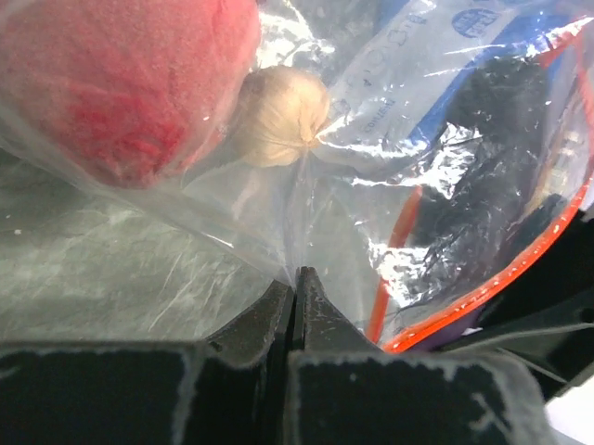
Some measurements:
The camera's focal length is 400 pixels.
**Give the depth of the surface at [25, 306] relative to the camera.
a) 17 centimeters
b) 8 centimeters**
a

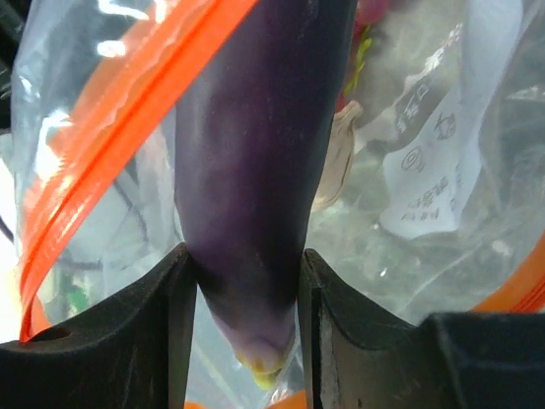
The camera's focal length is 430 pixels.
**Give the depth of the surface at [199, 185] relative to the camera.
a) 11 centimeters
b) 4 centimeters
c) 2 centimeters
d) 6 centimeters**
a

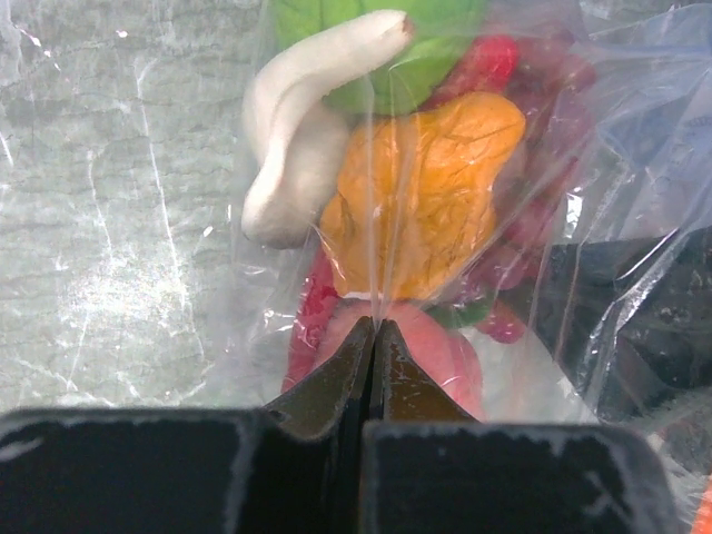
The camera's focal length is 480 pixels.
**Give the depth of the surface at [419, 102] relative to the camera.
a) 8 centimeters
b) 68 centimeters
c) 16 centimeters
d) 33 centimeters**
c

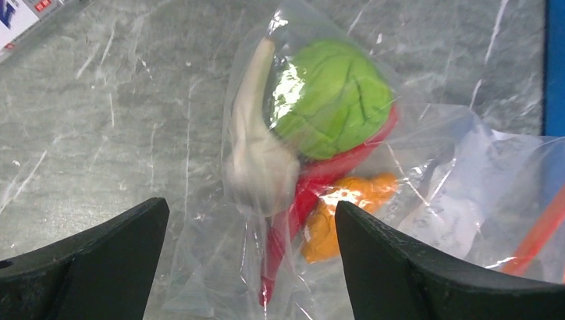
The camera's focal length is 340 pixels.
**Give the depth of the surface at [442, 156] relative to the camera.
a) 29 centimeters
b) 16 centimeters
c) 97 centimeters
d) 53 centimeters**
a

